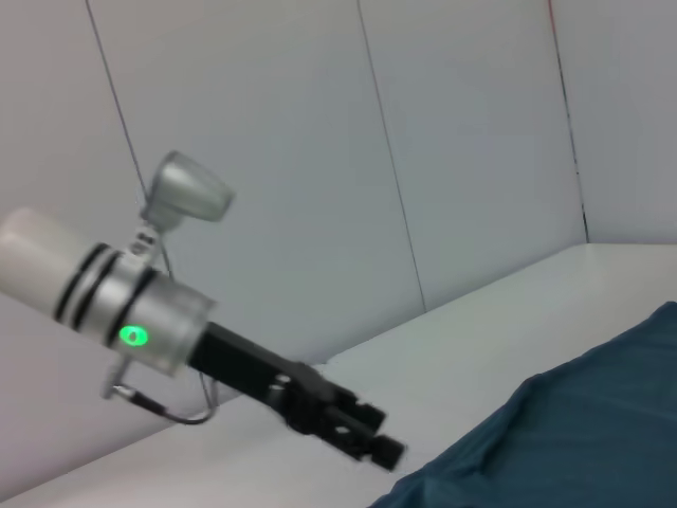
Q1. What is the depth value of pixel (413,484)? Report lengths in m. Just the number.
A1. 0.571

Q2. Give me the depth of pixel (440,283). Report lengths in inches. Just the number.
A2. 42.7

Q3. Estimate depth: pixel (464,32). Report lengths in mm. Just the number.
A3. 1061

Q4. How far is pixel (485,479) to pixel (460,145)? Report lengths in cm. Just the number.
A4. 64.9

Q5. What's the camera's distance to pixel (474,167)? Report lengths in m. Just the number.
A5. 1.095

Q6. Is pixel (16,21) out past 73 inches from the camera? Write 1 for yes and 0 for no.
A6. 0

